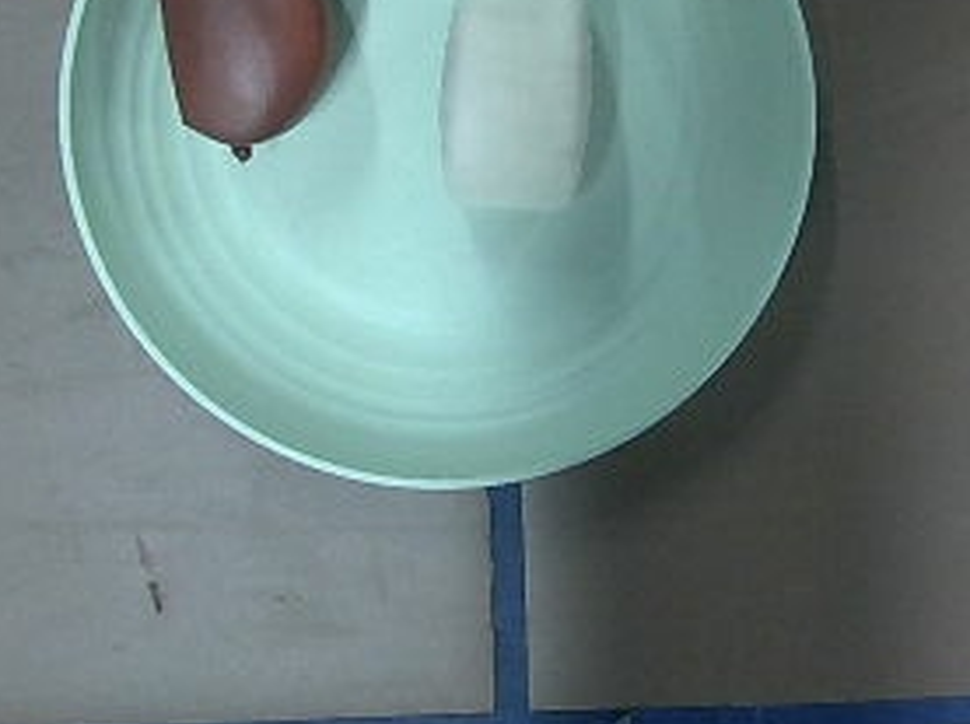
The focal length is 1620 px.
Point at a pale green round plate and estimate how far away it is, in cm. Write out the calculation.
Location: (397, 337)
Endpoints: (61, 111), (814, 111)
Size in the image = 814 − 61 = 753 px
True size ≈ 19.9 cm
Depth = focal length × true size / size in the image = 1620 × 19.9 / 753 = 42.8 cm
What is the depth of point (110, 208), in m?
0.437
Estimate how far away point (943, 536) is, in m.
0.473
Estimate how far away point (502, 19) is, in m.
0.425
